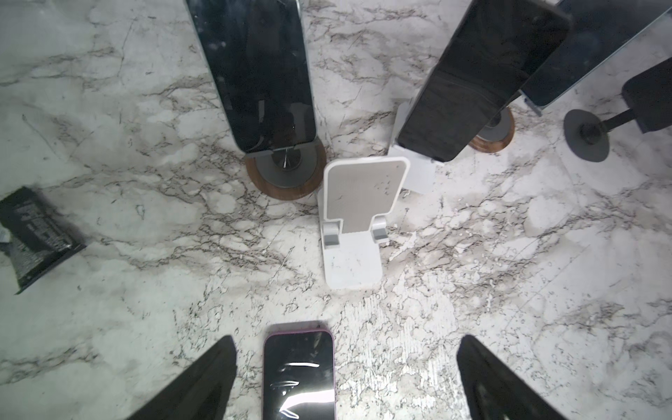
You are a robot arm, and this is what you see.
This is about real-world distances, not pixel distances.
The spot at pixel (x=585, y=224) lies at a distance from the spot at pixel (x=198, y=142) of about 52 cm.
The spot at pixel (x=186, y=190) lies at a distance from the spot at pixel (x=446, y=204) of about 31 cm.
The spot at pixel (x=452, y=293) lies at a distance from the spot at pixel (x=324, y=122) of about 25 cm.
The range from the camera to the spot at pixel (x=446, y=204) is 31 cm.
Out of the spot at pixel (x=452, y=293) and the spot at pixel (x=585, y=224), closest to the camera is the spot at pixel (x=452, y=293).
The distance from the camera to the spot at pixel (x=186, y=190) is 26 cm.
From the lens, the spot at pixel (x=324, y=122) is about 30 cm away.
